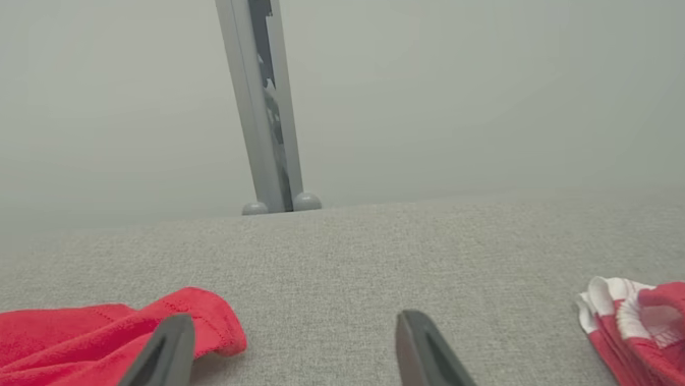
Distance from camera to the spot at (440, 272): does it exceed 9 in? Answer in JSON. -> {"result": true}
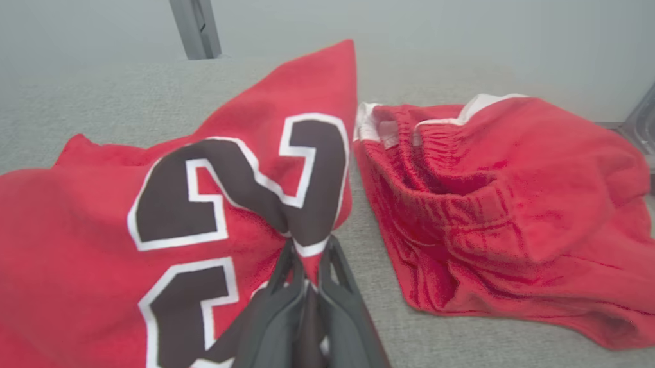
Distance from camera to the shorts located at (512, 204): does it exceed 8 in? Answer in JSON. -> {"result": false}
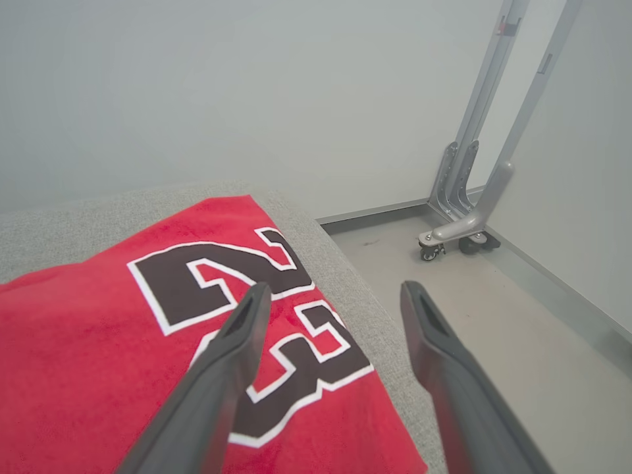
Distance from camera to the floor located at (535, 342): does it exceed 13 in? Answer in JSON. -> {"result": true}
